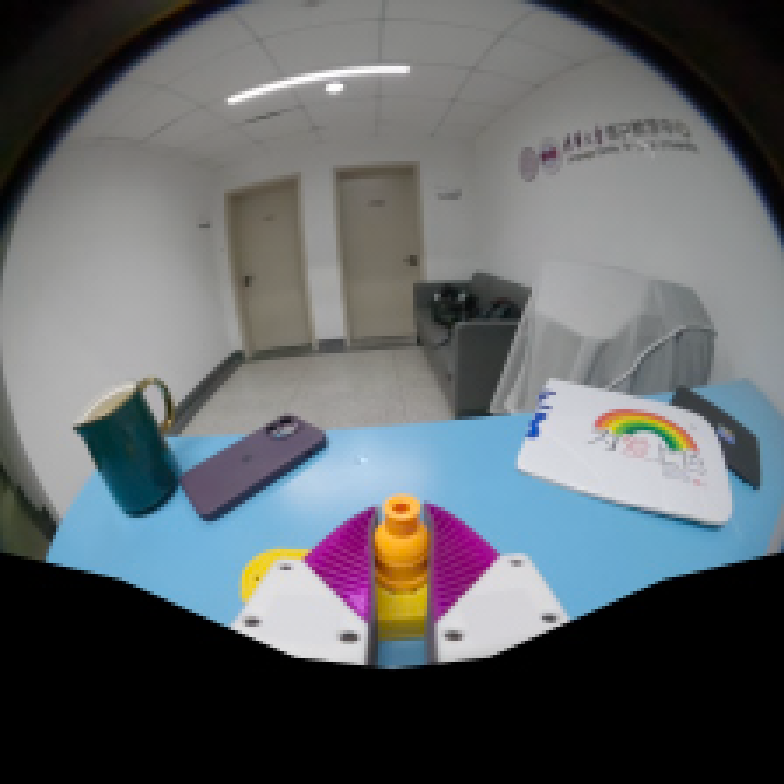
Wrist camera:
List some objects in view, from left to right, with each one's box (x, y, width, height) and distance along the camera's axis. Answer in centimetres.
purple smartphone: [182, 416, 144, 106], 31.0 cm
beige door: [231, 182, 81, 172], 285.9 cm
yellow plastic object: [242, 550, 66, 52], 15.5 cm
beige door: [336, 168, 84, 172], 294.3 cm
yellow plastic object: [374, 494, 53, 101], 13.4 cm
yellow plastic object: [374, 584, 53, 56], 13.0 cm
gray sofa: [413, 273, 119, 143], 157.9 cm
black bag: [430, 284, 46, 45], 241.4 cm

